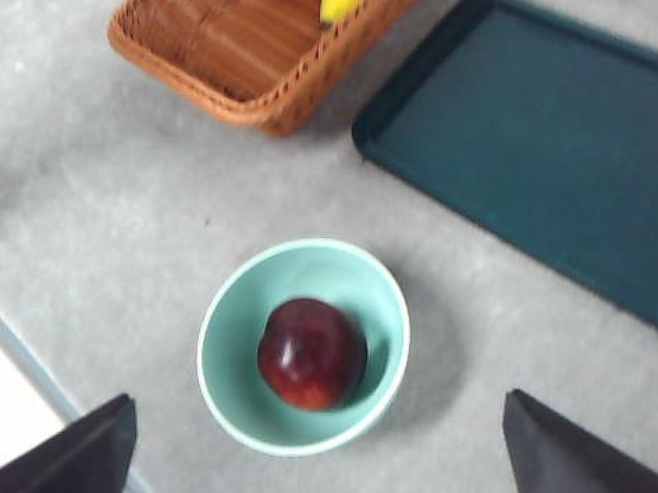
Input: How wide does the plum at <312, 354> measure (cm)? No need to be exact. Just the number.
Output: 6
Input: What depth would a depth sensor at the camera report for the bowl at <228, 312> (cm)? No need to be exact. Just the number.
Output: 38
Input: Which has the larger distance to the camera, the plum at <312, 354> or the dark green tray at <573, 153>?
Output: dark green tray
